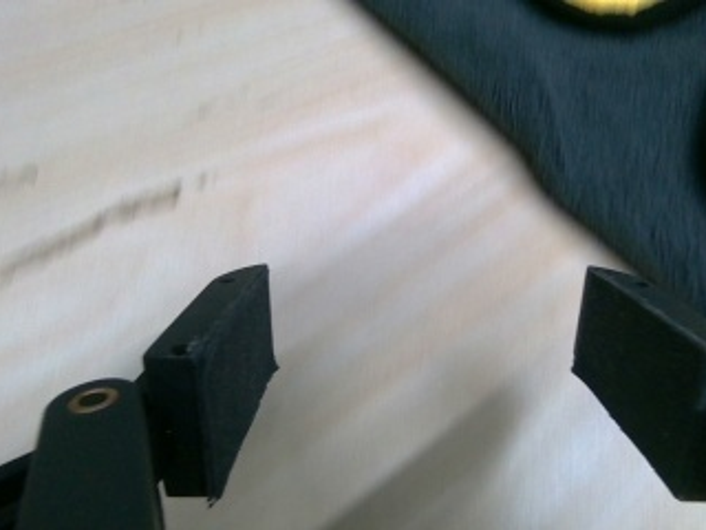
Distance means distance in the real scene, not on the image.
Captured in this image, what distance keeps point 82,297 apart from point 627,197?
0.149 metres

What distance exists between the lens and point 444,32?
16.7 centimetres

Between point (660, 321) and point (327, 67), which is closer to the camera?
point (660, 321)

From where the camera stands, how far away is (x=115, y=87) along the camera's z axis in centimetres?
14.8

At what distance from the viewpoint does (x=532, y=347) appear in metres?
0.122

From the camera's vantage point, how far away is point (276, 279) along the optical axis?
125 mm

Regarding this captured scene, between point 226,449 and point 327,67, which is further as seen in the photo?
point 327,67

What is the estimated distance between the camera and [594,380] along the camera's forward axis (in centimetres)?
9.0

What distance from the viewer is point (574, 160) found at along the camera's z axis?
14.0cm

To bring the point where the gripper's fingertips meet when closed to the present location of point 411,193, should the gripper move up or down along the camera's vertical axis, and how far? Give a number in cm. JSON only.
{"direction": "up", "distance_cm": 2.9}

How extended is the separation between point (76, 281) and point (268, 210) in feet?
0.163

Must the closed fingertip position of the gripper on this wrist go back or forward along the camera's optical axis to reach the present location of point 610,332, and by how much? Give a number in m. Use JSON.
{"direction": "back", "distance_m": 0.028}

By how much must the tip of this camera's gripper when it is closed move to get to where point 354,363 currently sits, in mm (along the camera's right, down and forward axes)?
(-17, 16, 4)

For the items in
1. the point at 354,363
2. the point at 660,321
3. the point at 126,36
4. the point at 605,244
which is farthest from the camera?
the point at 126,36

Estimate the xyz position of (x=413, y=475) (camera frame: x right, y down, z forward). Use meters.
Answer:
(0.014, 0.047, 0.106)

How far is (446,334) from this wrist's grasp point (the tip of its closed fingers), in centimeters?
1.5

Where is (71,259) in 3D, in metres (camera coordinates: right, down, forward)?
(-0.069, -0.001, 0.123)

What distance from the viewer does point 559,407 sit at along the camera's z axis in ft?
0.379

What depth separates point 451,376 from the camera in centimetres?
11.7

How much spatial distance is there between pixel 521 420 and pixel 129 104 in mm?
141

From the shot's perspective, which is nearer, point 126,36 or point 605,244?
point 605,244

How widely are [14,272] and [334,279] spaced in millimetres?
77

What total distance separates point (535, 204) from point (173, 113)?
0.112 m

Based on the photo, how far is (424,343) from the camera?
12.0 cm

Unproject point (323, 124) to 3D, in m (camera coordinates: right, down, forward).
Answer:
(-0.009, -0.043, 0.148)

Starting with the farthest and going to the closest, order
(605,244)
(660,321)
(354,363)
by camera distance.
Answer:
(605,244)
(354,363)
(660,321)

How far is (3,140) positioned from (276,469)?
11.6 cm
